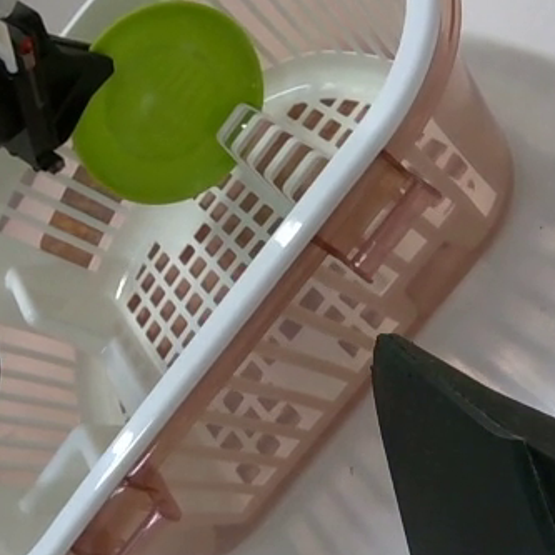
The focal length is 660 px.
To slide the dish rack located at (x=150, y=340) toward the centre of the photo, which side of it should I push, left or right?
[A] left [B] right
A
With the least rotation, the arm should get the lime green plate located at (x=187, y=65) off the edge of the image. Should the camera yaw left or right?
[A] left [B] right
B
